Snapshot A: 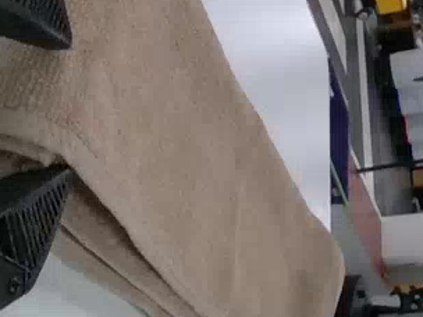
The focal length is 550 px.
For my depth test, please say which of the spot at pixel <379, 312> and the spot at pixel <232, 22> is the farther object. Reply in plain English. The spot at pixel <379, 312>, by depth.
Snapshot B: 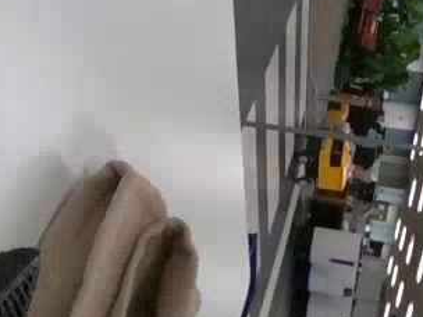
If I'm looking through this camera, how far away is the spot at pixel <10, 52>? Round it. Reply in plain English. It's about 0.3 m away.
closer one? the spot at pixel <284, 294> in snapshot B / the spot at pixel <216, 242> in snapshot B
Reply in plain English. The spot at pixel <216, 242> in snapshot B is nearer the lens.
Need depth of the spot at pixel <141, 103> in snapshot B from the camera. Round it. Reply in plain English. 0.5 m.
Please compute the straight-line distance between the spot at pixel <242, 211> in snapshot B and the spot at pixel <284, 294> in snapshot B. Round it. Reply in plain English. Close to 7.6 m.
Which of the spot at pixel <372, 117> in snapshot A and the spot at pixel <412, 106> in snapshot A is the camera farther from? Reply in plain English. That's the spot at pixel <412, 106> in snapshot A.
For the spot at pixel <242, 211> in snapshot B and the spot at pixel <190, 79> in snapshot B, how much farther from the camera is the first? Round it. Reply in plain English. About 0.3 m further away.
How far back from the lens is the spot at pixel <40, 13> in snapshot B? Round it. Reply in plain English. I'd estimate 0.3 m.
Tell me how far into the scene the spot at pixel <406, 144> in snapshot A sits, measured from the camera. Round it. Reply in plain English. 9.1 m, roughly.
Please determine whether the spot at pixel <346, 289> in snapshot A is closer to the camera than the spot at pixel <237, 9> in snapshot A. Nope
